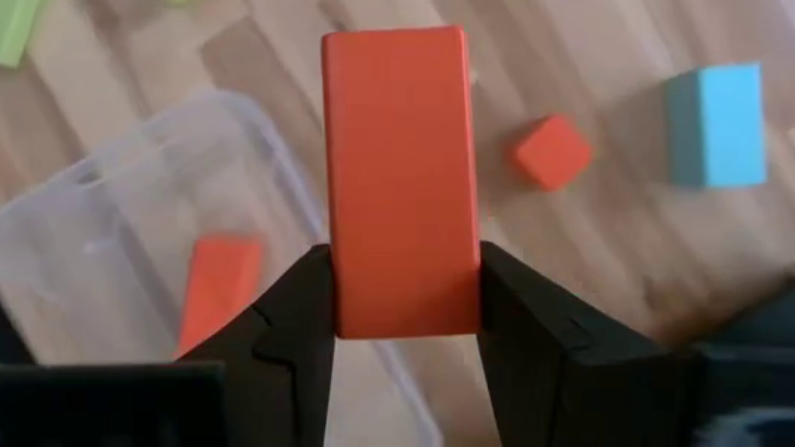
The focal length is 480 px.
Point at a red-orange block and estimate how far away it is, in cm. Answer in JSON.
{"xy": [550, 156], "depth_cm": 24.6}
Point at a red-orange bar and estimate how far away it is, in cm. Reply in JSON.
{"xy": [396, 82], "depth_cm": 9.6}
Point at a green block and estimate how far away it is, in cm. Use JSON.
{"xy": [6, 2], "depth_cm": 27.3}
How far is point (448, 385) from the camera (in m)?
0.284
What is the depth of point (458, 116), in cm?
9.5
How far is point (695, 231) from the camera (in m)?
0.274
